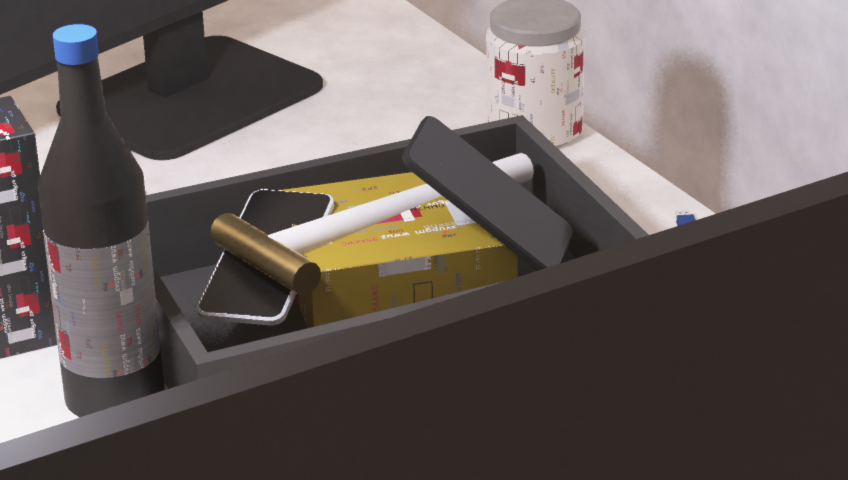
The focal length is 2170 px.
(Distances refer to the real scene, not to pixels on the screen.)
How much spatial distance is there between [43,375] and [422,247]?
31.0 cm

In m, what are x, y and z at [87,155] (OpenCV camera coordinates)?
(-0.237, -0.059, 1.529)

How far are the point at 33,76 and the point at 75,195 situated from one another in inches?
17.05

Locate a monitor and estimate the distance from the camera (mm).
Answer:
[173,76], 2079 mm

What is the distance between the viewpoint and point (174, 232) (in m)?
1.789

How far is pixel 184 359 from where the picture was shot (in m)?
1.588

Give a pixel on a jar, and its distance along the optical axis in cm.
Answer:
[537,66], 194.2 cm

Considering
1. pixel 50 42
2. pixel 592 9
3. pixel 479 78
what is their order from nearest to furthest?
1. pixel 50 42
2. pixel 479 78
3. pixel 592 9

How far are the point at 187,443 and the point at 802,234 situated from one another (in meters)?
0.362

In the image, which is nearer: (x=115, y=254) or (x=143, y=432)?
(x=143, y=432)

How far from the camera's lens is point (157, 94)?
208.6 cm

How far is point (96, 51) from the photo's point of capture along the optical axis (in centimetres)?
151.1

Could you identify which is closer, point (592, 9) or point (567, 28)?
point (567, 28)

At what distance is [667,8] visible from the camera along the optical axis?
87.50 inches

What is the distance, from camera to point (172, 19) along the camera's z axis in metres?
2.040

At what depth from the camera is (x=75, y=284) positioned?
1568 mm

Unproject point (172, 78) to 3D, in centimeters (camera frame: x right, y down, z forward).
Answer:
(-24.0, -15.4, 207.9)

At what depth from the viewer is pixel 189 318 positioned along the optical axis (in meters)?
1.745

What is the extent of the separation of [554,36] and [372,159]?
0.221 m
